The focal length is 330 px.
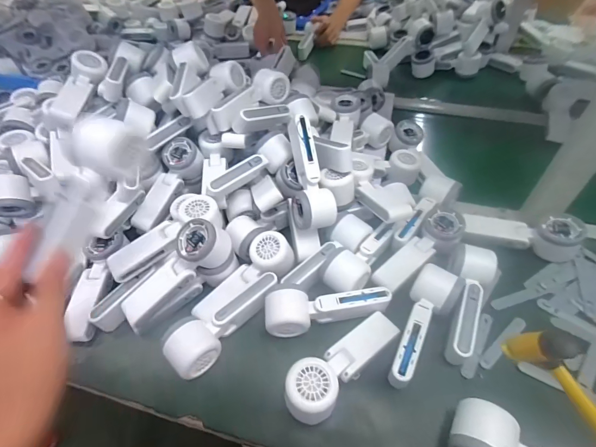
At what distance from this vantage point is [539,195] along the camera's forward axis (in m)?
0.514

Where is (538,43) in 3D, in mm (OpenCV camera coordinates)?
(686, -513, 948)

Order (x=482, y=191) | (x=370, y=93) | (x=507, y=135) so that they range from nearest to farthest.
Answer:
(x=370, y=93), (x=507, y=135), (x=482, y=191)

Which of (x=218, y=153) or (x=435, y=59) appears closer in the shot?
(x=218, y=153)

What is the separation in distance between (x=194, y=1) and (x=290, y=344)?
3.420 feet

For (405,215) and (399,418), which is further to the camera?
(405,215)

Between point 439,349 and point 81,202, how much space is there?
43.6cm

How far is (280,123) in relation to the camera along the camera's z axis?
589 mm

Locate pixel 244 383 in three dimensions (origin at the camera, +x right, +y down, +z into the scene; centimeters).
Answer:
(-6.7, 20.2, 42.0)

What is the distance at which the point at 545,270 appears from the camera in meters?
0.492

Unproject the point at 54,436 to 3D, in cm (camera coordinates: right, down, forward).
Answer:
(-67.9, 59.5, 92.6)

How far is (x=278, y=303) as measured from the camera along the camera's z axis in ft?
1.418

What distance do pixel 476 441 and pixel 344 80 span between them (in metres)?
1.033

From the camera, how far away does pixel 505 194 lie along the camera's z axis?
0.823 m

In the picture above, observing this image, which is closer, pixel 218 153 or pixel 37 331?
pixel 37 331

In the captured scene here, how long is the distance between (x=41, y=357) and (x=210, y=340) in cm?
18.1

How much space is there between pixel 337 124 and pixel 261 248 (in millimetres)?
293

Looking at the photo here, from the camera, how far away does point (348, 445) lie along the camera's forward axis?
36.8 centimetres

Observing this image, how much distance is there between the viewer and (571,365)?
1.335 feet

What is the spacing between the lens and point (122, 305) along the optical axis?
0.446 m

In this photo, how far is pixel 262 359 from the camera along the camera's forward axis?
0.437 meters

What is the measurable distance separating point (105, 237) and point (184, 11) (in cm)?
85.4

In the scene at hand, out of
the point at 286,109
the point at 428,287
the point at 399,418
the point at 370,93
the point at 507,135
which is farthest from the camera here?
the point at 507,135
